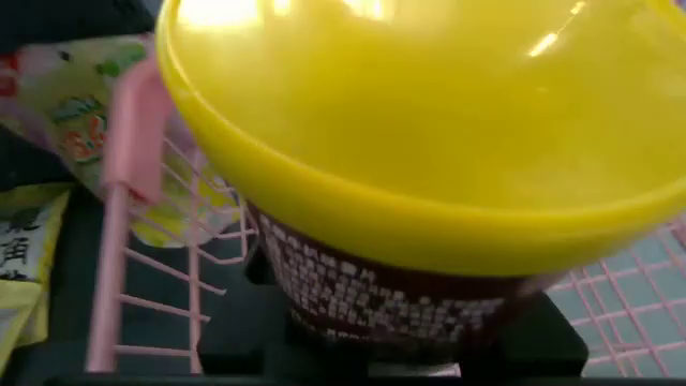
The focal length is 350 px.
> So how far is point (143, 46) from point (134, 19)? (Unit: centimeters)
4.0 centimeters
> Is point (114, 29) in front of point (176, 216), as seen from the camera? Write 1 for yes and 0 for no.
1
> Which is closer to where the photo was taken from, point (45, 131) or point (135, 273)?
Point (45, 131)
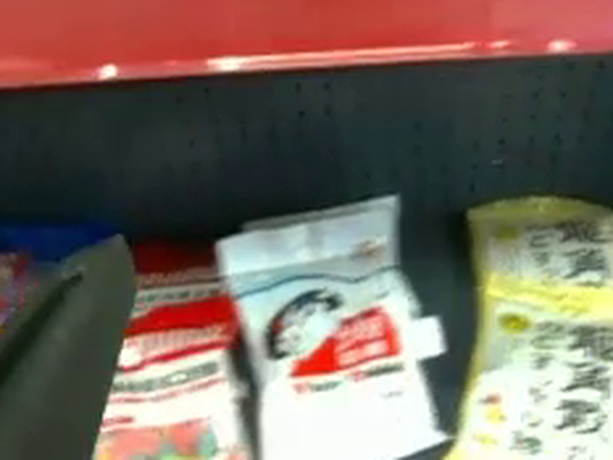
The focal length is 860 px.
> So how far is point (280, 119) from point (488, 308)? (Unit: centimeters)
24.0 centimeters
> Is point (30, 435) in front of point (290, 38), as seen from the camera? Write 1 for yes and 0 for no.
1
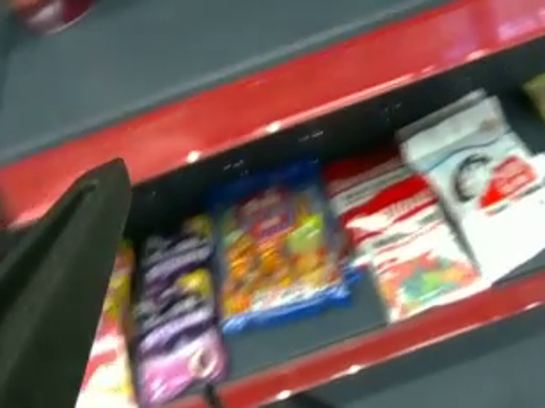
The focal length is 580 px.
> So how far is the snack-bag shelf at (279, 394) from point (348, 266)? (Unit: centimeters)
18.0 centimeters
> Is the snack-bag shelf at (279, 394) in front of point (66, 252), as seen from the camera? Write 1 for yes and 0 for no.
0
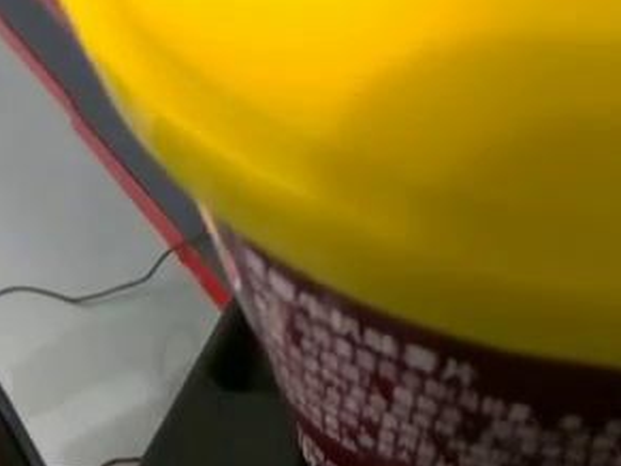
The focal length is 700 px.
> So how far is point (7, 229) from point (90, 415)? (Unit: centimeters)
44.9 centimeters
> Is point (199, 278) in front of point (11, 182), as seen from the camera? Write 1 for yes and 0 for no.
1
